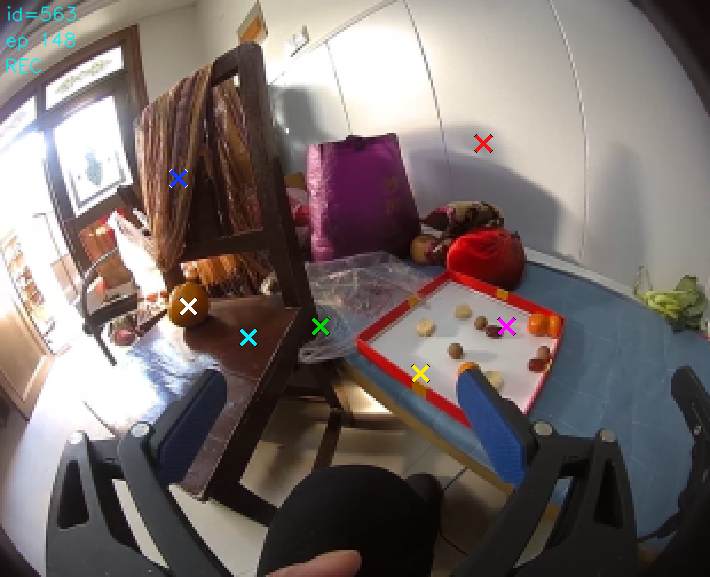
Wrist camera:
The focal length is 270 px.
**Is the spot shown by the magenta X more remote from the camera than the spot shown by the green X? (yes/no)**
no

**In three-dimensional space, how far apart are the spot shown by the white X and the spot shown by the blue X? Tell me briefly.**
Estimated: 25.0cm.

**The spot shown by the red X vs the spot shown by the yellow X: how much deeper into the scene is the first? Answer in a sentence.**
Depth difference is 18.4cm.

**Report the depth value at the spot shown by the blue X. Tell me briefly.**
Estimated at 42.6cm.

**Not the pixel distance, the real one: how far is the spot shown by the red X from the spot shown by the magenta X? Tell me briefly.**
Straight line: 45.7cm.

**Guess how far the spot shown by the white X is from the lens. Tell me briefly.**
Around 45.2cm.

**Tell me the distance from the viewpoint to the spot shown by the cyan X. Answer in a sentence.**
The camera is 41.3cm from the spot shown by the cyan X.

